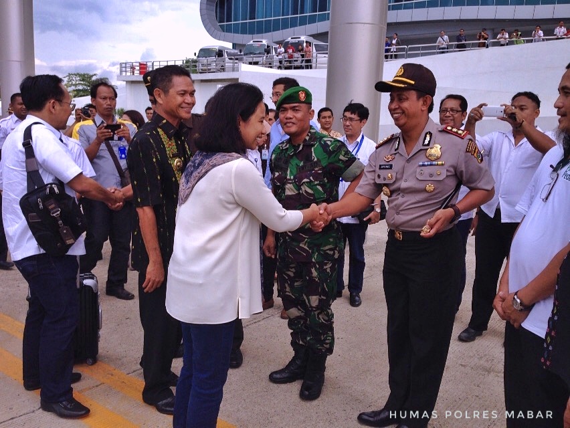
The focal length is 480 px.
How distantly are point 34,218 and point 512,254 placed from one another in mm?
2518

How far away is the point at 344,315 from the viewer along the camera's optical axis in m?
4.71

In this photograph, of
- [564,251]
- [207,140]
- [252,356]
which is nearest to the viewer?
[564,251]

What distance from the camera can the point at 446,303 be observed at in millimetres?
2746

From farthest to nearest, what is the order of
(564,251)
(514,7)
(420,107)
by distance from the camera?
(514,7) → (420,107) → (564,251)

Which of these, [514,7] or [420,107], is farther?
[514,7]

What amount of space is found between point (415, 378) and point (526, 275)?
3.44 feet

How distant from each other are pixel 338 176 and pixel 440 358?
1321 mm

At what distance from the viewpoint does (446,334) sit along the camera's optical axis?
2775mm

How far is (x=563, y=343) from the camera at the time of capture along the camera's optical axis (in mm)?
1635

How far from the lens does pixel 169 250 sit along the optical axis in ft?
9.72

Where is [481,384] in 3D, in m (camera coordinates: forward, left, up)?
(3.43, -1.40, -1.22)

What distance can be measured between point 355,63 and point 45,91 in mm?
5485

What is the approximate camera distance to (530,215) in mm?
2051

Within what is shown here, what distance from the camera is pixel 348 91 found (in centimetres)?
759

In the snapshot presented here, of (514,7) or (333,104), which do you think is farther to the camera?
(514,7)

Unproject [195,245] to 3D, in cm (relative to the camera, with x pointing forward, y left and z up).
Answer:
(224, 42, -14)

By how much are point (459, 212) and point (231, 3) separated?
146ft

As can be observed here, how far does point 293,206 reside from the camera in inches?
129

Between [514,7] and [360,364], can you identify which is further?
[514,7]

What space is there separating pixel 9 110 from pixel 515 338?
30.1 feet

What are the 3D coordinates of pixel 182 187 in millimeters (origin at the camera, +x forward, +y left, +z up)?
(2391, 511, 131)

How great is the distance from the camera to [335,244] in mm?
3275
